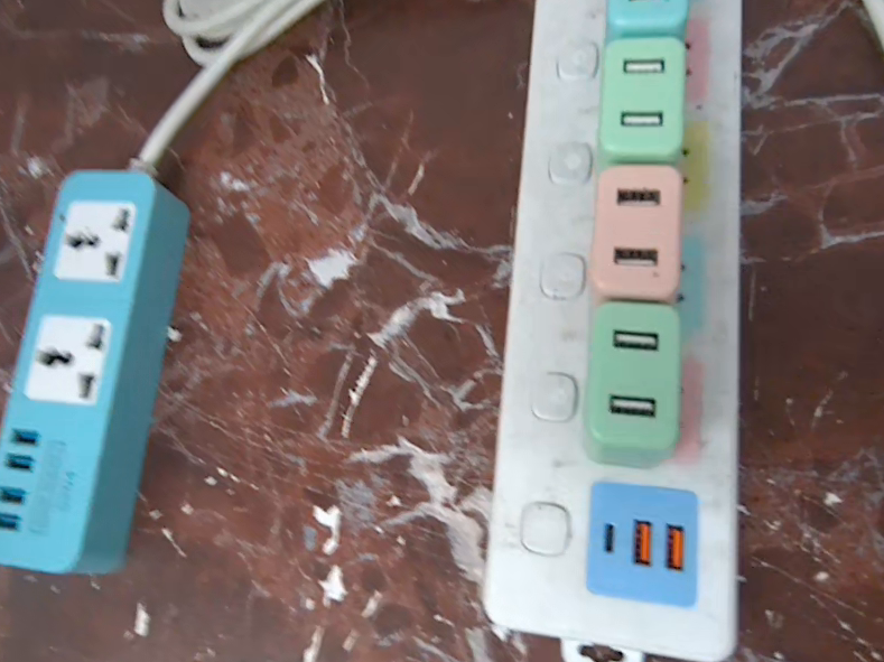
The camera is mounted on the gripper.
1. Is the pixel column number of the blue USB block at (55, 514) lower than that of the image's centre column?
Yes.
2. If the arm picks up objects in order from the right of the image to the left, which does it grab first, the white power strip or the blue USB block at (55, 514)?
The white power strip.
